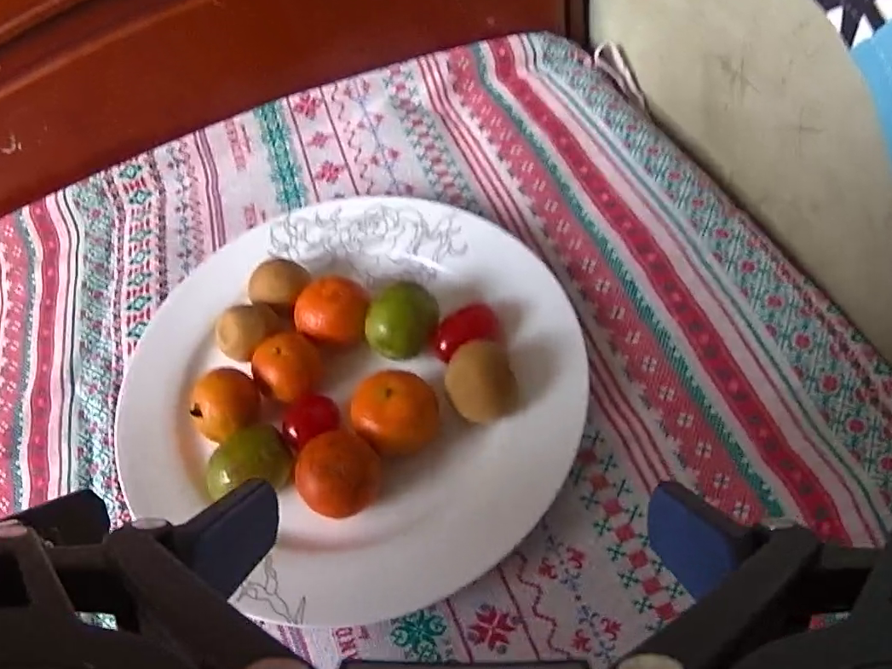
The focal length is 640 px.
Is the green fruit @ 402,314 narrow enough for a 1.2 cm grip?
No.
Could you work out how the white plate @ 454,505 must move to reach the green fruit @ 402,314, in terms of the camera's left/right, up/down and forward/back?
2.1 cm to the left, 7.1 cm up and 2.6 cm forward.
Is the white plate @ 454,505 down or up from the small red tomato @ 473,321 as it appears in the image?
Down.
